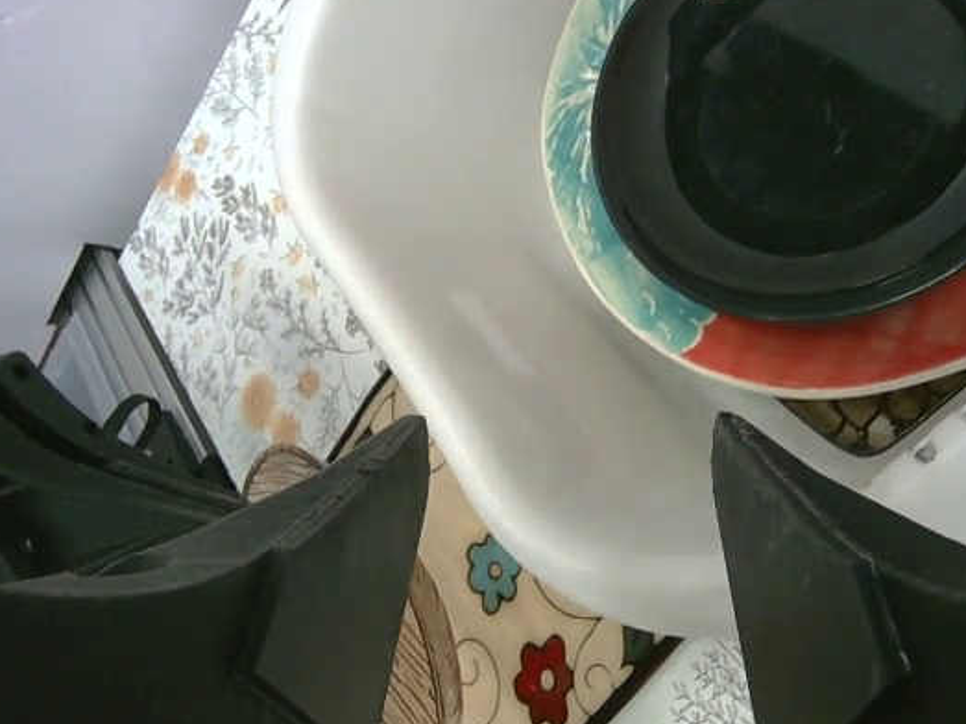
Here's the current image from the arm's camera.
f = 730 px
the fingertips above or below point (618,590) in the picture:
above
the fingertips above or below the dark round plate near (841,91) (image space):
below
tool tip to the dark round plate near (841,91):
156 mm
